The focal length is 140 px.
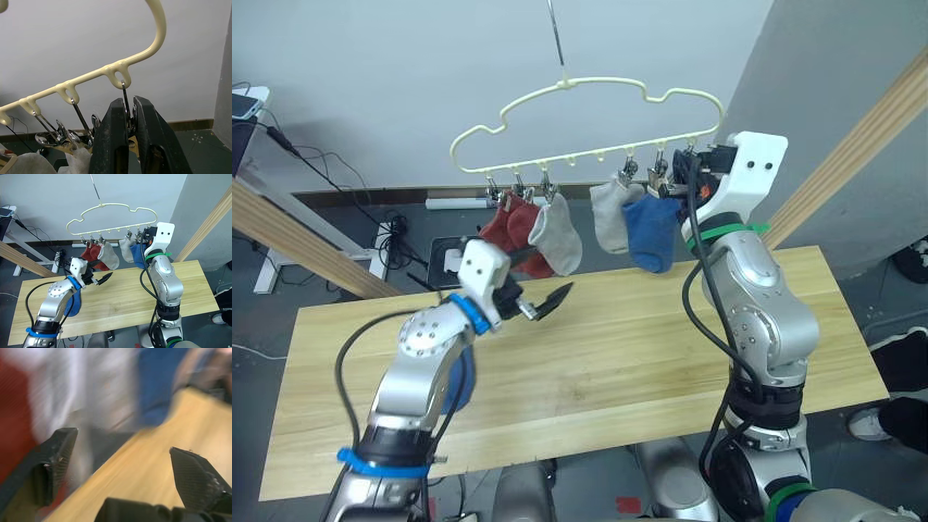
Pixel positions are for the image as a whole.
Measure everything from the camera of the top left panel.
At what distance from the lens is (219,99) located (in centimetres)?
81.4

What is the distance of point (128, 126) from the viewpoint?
0.09 meters

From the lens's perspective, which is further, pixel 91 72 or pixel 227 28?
pixel 227 28

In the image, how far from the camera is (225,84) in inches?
29.17

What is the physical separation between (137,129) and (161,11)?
0.07 m

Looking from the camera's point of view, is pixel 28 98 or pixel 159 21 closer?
pixel 159 21

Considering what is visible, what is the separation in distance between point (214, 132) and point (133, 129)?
3.704 feet

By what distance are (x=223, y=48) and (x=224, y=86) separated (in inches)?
7.83

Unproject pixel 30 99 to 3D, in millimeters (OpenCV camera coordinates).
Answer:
(-88, 15, 143)

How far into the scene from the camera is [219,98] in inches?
31.99

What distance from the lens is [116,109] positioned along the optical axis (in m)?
0.08

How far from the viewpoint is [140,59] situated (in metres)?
0.11

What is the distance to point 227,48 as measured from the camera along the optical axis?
0.68m

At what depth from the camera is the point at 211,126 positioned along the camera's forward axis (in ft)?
3.25

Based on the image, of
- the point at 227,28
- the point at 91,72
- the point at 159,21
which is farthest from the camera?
the point at 227,28

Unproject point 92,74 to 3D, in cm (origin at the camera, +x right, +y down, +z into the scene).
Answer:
(-2.1, -1.0, 12.7)

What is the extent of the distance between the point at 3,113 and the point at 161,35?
18.0cm

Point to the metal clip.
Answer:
(124, 92)
